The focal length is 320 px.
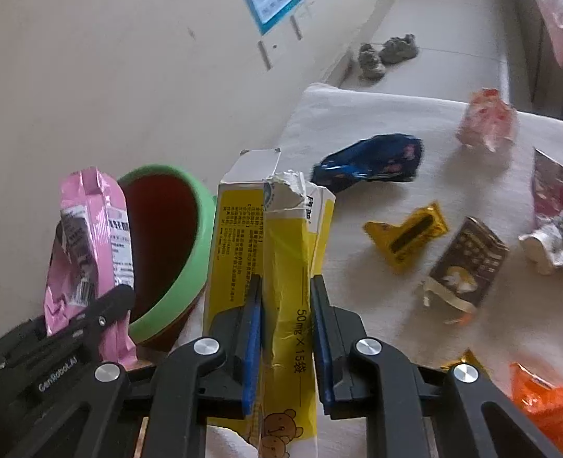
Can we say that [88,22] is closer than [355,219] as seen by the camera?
No

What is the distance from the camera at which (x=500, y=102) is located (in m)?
0.277

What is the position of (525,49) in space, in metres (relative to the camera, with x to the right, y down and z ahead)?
(0.991, -0.702, 0.852)

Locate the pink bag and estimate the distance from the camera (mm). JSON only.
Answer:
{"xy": [88, 242], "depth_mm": 187}

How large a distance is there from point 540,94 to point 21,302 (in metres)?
1.310

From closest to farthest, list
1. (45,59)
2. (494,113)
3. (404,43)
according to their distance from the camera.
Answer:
1. (494,113)
2. (45,59)
3. (404,43)

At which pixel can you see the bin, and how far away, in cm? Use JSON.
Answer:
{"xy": [200, 232], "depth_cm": 32.1}

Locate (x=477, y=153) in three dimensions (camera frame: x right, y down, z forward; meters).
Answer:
(0.215, -0.079, 0.298)

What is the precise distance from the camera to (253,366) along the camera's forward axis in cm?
8.0

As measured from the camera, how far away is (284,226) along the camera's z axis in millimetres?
102

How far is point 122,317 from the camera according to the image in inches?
7.54

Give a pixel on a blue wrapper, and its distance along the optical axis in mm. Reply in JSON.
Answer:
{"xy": [367, 164], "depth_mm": 307}

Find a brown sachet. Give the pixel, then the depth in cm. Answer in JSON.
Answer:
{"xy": [466, 268], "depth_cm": 22.8}

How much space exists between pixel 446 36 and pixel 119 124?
1357 millimetres

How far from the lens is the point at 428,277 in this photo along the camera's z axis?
238mm

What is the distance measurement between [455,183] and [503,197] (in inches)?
2.15

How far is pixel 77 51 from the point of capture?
37.7cm

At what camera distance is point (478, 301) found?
0.213 m

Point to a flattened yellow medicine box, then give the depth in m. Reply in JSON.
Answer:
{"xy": [279, 253], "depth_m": 0.102}

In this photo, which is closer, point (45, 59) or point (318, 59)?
point (45, 59)

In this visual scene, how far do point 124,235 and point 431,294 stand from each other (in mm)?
242

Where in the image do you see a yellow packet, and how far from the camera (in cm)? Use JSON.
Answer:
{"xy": [406, 234], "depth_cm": 25.2}

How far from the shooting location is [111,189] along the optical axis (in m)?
0.223
